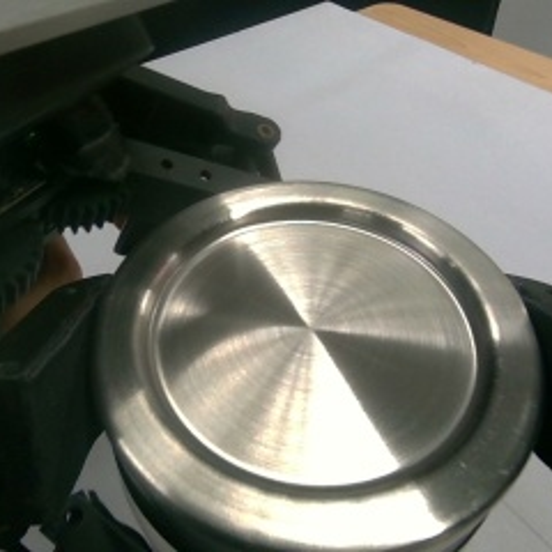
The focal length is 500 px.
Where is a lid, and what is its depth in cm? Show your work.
Pixel: (316, 389)
Opposite edges: (100, 366), (537, 366)
Size in the image = 537 - 100 = 437 px
True size: about 6.2 cm
Depth = focal length * true size / size in the image = 500 * 6.2 / 437 = 7.1 cm
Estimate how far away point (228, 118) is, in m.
0.13
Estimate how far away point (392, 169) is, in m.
0.35
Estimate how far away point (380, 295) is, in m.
0.08
